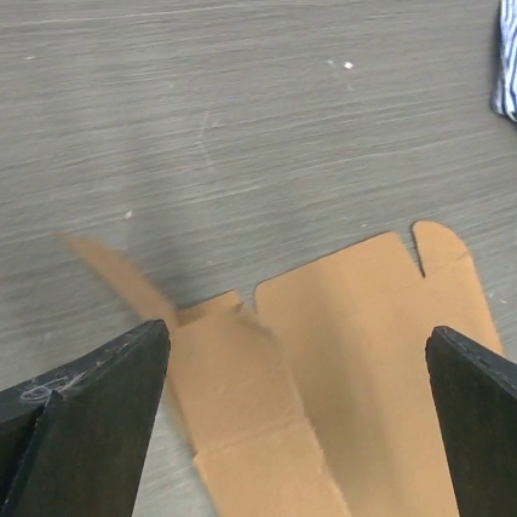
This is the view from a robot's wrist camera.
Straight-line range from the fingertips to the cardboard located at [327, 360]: 0.295 metres.
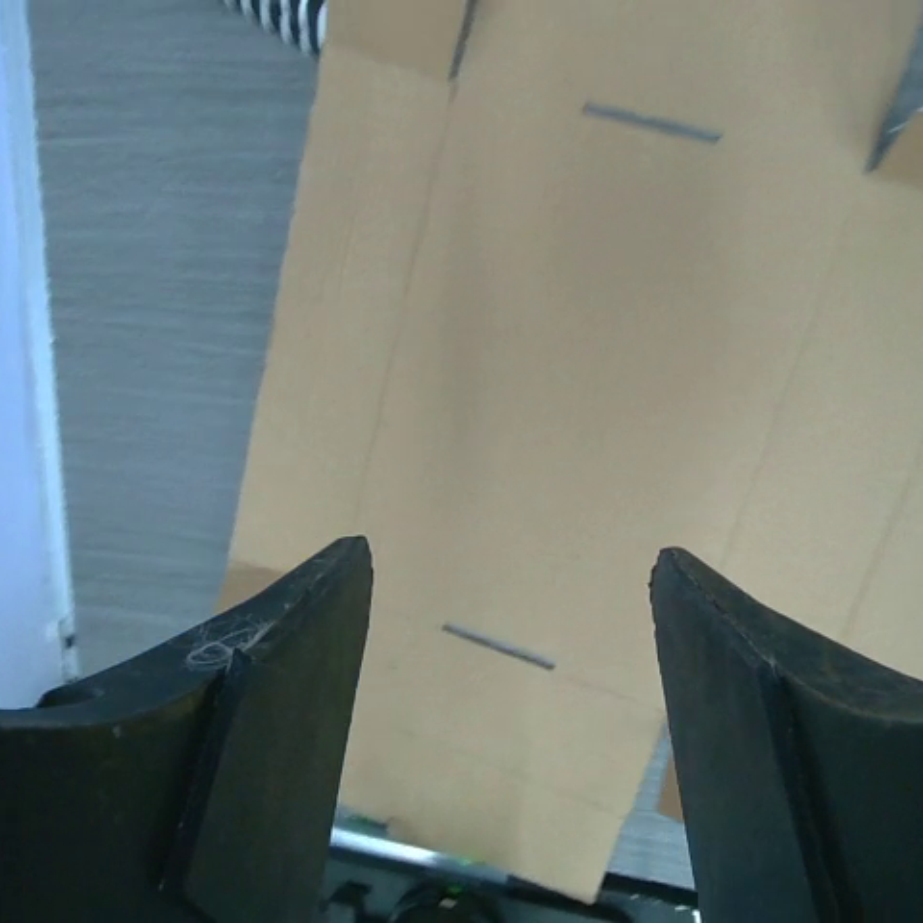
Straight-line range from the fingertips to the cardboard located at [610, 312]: 0.216 metres.
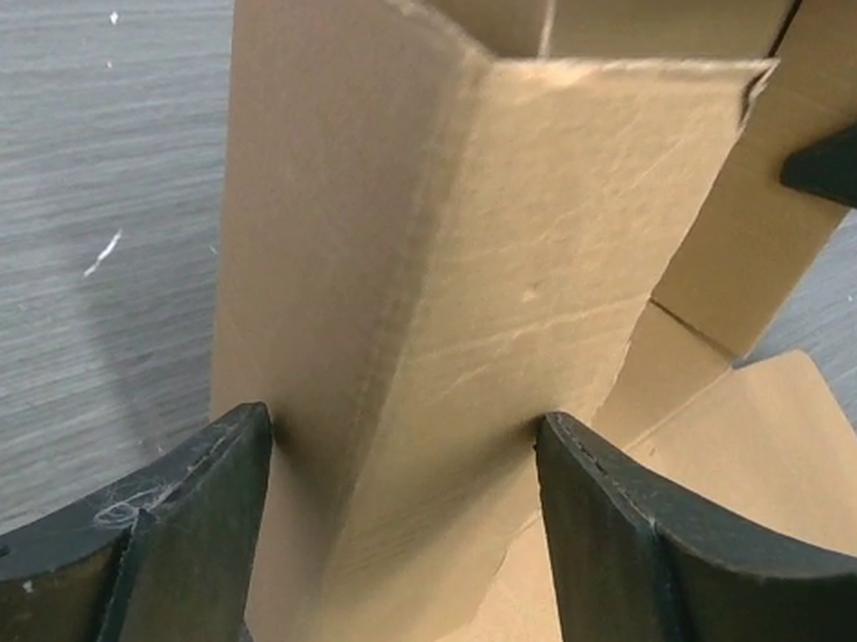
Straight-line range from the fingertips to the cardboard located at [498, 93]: 0.080 metres.
